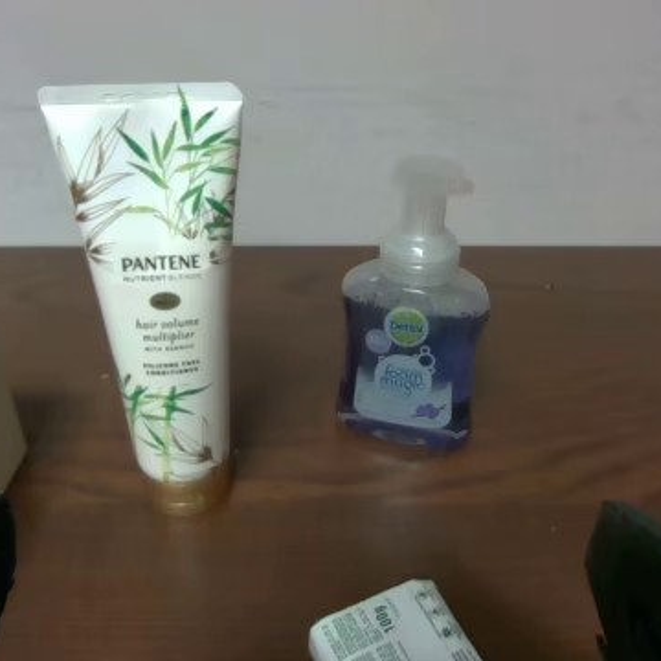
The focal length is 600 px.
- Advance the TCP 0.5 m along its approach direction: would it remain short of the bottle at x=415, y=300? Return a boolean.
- false
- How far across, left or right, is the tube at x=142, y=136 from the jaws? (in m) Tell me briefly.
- From here, 0.059 m left.
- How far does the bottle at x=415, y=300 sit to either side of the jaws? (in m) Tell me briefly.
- Probably 0.062 m right.
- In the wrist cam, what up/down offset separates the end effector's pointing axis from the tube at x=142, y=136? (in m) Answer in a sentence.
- Offset is 0.043 m up.
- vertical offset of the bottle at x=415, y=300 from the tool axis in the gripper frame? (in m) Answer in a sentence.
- It's 0.045 m down in the gripper's frame.
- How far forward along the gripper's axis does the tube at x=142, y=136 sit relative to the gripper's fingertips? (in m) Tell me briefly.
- 0.165 m in the pointing direction.
